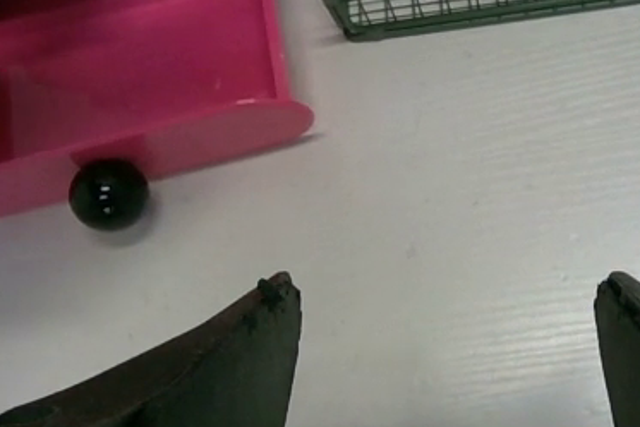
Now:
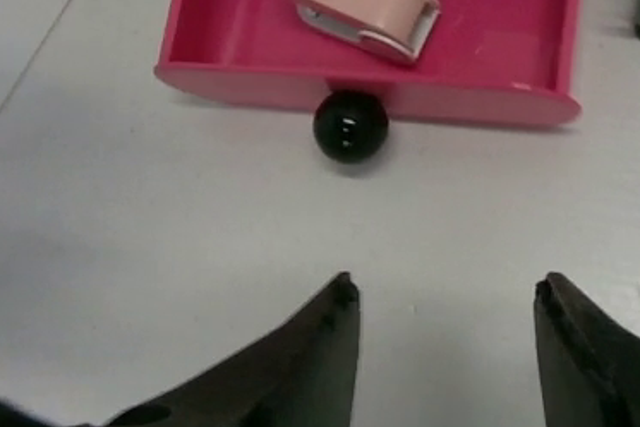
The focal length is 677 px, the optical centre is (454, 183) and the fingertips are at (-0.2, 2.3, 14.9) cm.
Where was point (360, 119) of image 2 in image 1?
[115, 183]
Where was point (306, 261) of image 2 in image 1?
[103, 341]
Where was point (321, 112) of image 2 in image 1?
[74, 188]
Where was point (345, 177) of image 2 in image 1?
[124, 247]
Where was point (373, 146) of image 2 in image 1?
[137, 207]
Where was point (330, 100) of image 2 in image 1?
[80, 175]
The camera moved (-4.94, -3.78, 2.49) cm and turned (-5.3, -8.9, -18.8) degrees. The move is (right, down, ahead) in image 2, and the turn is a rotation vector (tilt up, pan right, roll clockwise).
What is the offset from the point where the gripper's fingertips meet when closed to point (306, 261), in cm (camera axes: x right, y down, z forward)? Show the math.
Match in image 1: (103, 341)
Lens distortion: small
With the camera's turn undone = (103, 341) rotated by (5.3, 8.9, 18.8) degrees = (209, 174)
Parallax in x = 209 − 306 = -97 px
Pixels from centre = 209 − 454 = -245 px
Depth = (focal length × move right − pixels from centre × move ahead) / parallax = (677 × (-4.94) − (-245) × 2.49) / (-97) = (-3344.38 − (-610.05)) / (-97) = -2734.33 / (-97) = 28.2 cm
Right of the camera = (x − centre x) × depth / focal length = (306 − 454) × 28.2 / 677 = -6.2 cm
Down from the camera = (y − centre y) × depth / focal length = (261 − 183) × 28.2 / 677 = 3.2 cm
From the fingertips = (right, down, depth) − fingertips = (-6.2, 3.2, 28.2) − (-0.2, 2.3, 14.9) = (-6.0, 0.9, 13.3) cm
Would closing now pinch that exact spot? no
